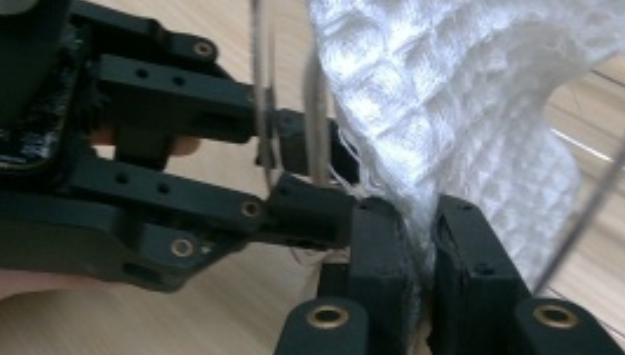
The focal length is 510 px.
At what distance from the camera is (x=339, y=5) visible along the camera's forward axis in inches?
3.68

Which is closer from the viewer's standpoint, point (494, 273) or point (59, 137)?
point (494, 273)

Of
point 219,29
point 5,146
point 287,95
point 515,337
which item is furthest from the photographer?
point 219,29

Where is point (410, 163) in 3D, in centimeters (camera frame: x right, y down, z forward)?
(1.8, -0.3, 9.4)

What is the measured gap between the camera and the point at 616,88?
26.7 cm

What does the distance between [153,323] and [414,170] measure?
0.512 ft

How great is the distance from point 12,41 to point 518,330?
94mm

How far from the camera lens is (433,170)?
0.311 feet

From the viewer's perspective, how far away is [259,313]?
8.23 inches

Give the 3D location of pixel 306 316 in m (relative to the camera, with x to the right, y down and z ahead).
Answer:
(-0.001, 0.019, 0.069)

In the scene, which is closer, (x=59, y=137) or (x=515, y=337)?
(x=515, y=337)

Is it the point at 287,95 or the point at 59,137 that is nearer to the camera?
the point at 59,137

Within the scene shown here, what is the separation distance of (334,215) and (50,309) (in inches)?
5.58

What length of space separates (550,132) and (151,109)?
0.409ft

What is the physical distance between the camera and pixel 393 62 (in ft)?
0.31

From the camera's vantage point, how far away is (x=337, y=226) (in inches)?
5.92

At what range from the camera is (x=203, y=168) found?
25.8cm

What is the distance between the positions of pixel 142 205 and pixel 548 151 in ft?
0.40

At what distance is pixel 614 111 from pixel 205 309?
0.744 ft

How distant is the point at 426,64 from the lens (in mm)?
99

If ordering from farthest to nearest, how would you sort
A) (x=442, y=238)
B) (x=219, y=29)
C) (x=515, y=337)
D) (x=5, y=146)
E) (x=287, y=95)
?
(x=219, y=29), (x=287, y=95), (x=5, y=146), (x=442, y=238), (x=515, y=337)

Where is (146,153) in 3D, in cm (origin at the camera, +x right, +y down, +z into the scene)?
(-5.4, -0.8, 17.7)

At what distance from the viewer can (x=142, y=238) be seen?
12.6 centimetres
